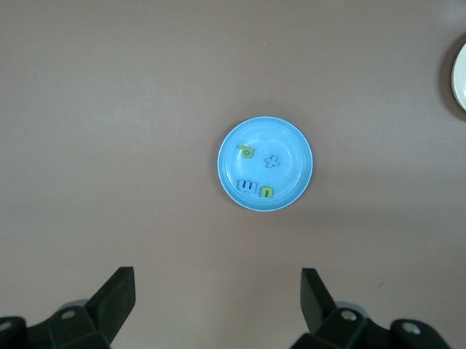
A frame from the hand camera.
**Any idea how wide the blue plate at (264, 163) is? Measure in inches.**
That'd be about 7.8 inches.

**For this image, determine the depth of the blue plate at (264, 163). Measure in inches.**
24.1 inches.

